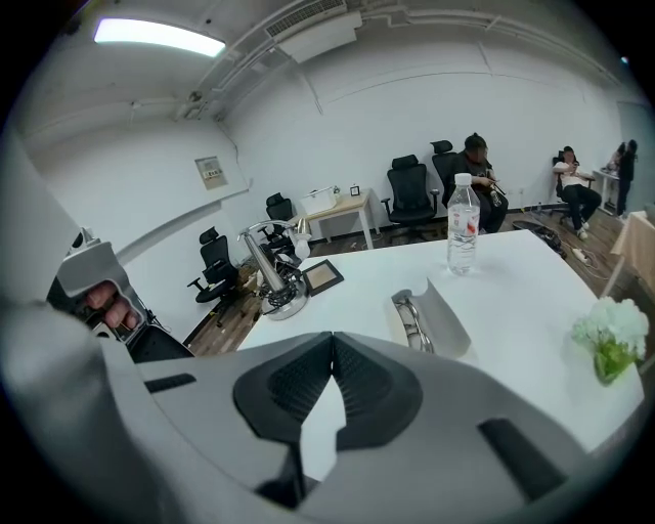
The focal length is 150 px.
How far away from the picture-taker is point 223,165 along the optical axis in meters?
2.06

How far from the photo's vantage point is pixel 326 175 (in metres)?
2.19

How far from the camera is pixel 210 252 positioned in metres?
1.81

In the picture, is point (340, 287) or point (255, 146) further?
point (255, 146)

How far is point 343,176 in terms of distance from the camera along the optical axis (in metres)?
2.14

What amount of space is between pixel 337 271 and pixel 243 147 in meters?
3.14

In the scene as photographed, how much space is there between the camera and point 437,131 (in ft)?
4.71

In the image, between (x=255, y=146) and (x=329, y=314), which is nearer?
(x=329, y=314)

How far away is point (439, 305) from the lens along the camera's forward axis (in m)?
0.25

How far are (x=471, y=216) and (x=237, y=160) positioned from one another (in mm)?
3443

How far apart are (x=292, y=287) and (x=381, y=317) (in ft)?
0.84

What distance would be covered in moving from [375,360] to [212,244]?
2495mm

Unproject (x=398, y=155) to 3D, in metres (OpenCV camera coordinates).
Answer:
(0.857, -1.368, 1.773)

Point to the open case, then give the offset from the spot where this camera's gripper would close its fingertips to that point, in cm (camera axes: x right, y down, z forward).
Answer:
(441, 319), offset (20.3, 6.6, 13.1)

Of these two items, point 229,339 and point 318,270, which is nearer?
point 318,270

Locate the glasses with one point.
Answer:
[410, 319]

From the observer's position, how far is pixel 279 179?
7.840ft

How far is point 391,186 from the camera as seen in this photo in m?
2.03

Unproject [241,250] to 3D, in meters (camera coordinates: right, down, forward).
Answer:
(-1.644, -0.093, 2.409)
